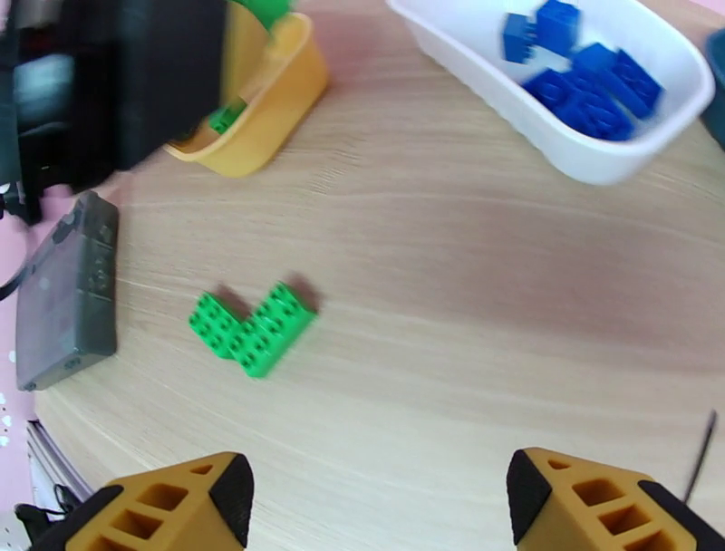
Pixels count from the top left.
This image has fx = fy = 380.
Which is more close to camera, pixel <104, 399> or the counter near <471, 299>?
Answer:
counter near <471, 299>
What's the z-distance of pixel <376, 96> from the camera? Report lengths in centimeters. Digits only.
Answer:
28.9
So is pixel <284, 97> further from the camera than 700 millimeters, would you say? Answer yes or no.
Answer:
no
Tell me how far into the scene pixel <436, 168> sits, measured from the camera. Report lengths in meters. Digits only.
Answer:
0.256
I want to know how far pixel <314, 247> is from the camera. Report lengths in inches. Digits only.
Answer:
10.8
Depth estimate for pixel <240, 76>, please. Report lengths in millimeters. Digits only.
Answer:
105
